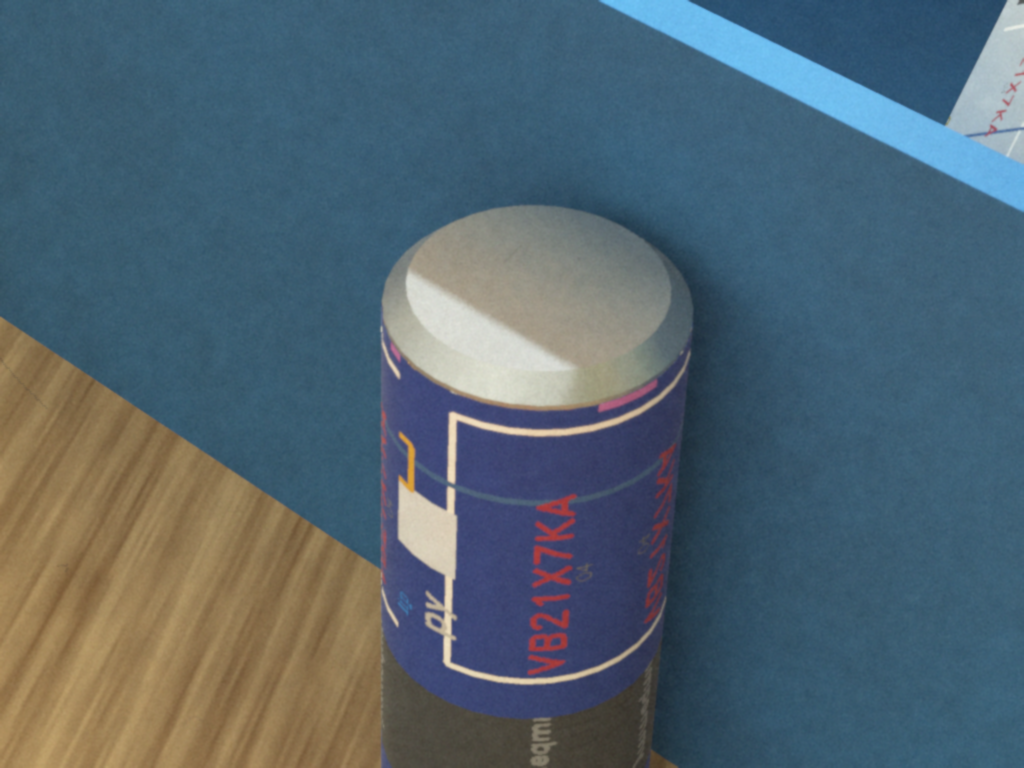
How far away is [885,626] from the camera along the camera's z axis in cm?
48.9

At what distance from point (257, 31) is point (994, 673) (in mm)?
188

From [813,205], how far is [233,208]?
0.160m

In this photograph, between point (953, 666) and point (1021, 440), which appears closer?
point (1021, 440)

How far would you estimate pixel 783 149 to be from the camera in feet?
1.470

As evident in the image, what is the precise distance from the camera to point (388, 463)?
473mm

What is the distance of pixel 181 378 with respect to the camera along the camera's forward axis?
61.4cm

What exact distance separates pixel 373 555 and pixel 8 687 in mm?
84

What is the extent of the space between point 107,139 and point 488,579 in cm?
16.8

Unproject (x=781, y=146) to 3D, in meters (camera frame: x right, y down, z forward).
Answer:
(0.045, -0.039, 0.448)

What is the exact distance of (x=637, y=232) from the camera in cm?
48.3

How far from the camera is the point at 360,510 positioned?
590 millimetres

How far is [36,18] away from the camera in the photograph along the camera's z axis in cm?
58.2

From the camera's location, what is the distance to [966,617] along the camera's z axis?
1.553ft

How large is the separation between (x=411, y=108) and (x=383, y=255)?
0.040 metres

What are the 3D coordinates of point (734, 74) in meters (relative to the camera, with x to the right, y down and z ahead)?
(0.037, -0.051, 0.447)

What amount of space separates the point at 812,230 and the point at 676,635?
0.367ft

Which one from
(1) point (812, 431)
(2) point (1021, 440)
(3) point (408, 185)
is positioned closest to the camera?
(2) point (1021, 440)

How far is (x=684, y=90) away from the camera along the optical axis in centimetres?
45.7

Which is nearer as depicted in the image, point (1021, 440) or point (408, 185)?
point (1021, 440)

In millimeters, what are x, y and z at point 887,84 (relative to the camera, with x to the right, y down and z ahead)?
(103, -82, 741)

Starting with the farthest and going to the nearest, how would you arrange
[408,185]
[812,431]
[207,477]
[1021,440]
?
[207,477], [408,185], [812,431], [1021,440]
